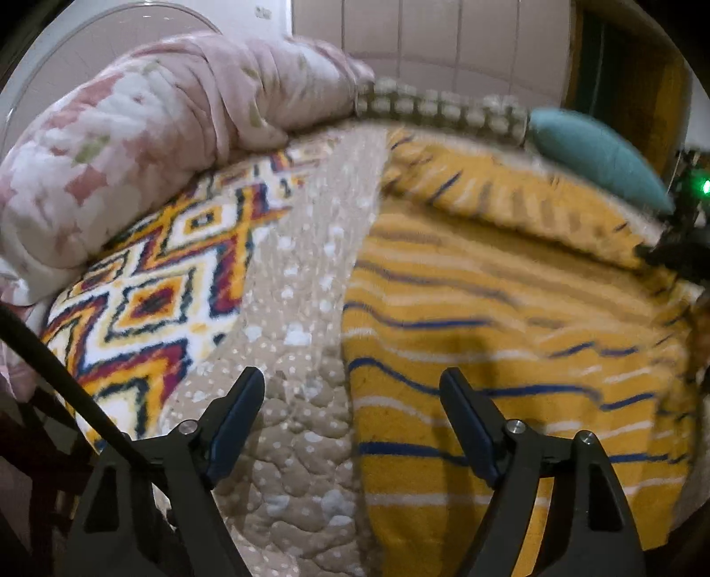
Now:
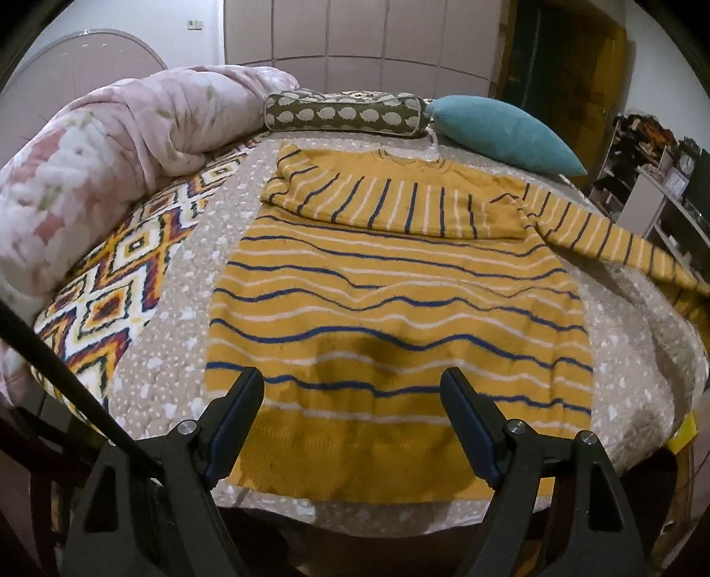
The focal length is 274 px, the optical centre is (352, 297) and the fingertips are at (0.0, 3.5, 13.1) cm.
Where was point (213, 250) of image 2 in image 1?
[325, 242]
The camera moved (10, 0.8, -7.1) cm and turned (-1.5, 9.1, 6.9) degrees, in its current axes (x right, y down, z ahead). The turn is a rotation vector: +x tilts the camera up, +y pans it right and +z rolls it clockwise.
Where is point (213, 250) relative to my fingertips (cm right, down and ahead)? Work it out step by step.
Same point in image 1: (325, 242)
Lens distortion: too large to triangulate
Estimated depth ~ 29.2 cm
Right of the camera ~ -16.5 cm
Down from the camera ~ -5.6 cm
From the fingertips = (right, down, depth) - fingertips = (-16.5, -5.6, 29.2) - (0.0, 3.5, 13.1) = (-16.5, -9.1, 16.1) cm
If I closed now, would that point be between the fingertips? no
